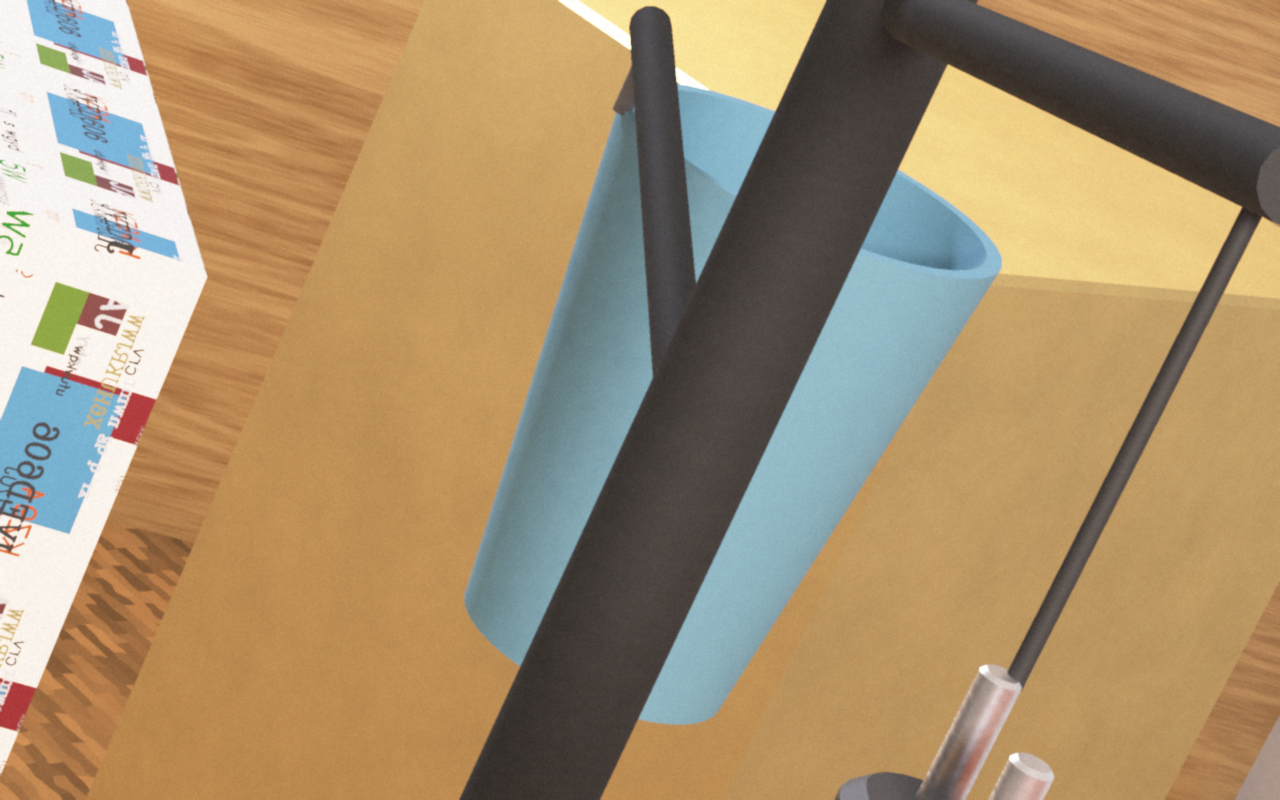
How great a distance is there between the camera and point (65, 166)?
0.615 metres

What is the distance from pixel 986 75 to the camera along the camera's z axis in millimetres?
438

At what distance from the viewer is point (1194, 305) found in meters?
0.351

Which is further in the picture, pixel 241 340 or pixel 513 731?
pixel 241 340

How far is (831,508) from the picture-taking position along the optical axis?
0.664m

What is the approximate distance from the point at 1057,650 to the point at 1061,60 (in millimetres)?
1441

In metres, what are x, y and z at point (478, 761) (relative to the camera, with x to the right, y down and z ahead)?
(-0.022, 0.050, 0.533)

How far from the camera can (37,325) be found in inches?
23.45

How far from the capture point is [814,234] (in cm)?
49.9

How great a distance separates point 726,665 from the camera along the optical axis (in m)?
0.675

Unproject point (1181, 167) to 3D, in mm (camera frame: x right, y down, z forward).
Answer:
(51, -22, 363)

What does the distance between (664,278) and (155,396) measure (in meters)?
0.092

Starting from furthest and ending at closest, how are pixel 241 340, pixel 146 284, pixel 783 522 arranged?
1. pixel 241 340
2. pixel 783 522
3. pixel 146 284

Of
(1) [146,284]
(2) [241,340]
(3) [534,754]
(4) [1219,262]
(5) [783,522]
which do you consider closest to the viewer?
(4) [1219,262]

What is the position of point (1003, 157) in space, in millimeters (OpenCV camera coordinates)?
(174, -116, 1838)

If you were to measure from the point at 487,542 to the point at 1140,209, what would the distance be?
121.6 centimetres

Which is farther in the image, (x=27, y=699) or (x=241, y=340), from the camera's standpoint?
(x=241, y=340)

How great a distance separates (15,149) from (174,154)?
2.937 metres

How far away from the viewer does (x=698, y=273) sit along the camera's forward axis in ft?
2.091

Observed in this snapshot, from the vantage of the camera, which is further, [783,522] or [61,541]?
[783,522]

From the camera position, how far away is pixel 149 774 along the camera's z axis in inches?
76.02

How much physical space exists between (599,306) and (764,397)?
0.146m

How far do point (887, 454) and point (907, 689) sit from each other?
0.158 m
